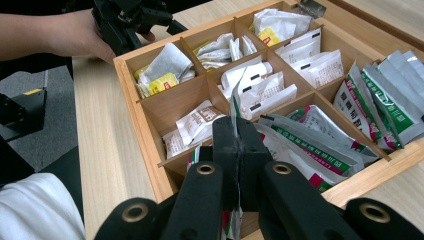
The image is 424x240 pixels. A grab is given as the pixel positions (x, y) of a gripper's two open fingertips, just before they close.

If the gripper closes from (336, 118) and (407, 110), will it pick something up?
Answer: No

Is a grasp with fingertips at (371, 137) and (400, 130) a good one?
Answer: Yes

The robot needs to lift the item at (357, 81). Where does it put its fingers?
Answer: [[347, 110], [384, 102]]

